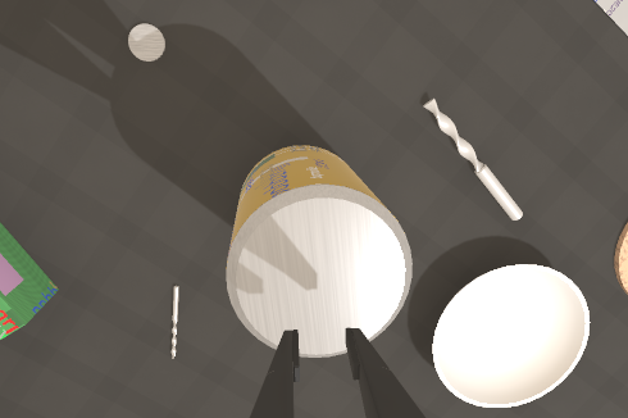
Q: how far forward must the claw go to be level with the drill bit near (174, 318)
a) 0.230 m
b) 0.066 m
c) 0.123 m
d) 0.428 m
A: c) 0.123 m
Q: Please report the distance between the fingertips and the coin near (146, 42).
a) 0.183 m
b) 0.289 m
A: a) 0.183 m
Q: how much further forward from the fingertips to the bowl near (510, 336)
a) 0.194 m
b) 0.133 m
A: b) 0.133 m
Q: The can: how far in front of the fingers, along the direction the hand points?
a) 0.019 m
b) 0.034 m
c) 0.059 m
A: a) 0.019 m
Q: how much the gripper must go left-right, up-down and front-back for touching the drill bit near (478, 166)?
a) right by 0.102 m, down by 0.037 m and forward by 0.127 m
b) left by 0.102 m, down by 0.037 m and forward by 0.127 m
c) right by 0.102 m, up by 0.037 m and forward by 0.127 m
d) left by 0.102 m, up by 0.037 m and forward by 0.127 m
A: c) right by 0.102 m, up by 0.037 m and forward by 0.127 m
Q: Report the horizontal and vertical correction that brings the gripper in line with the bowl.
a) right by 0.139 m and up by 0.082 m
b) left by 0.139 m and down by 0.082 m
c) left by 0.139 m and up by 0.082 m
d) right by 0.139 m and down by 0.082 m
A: d) right by 0.139 m and down by 0.082 m
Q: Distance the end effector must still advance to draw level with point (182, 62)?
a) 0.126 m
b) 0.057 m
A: a) 0.126 m
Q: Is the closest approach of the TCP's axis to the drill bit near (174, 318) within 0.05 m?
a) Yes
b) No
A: b) No
